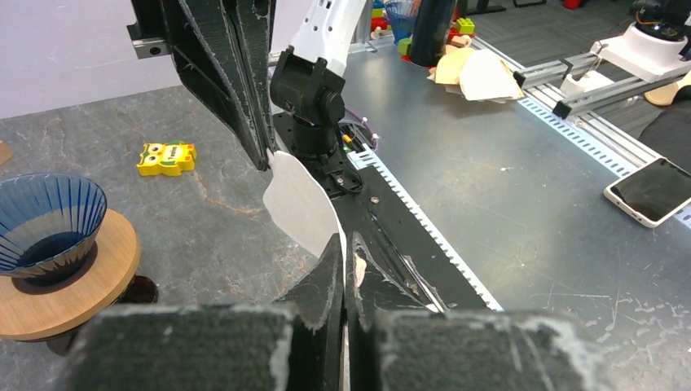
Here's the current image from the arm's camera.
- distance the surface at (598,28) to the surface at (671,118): 3064 millimeters.
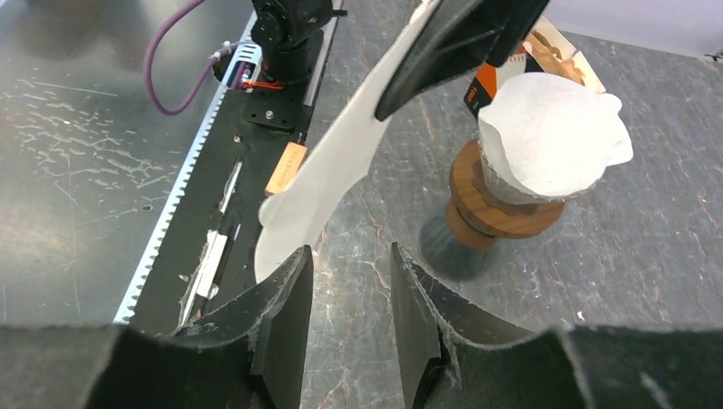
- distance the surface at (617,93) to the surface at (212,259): 644 millimeters.
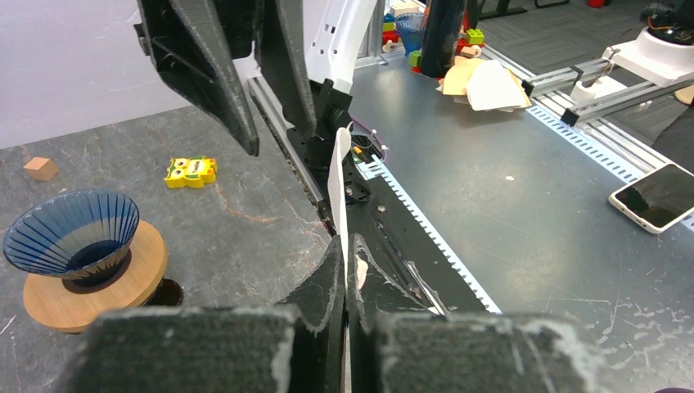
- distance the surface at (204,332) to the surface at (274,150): 588 millimeters.
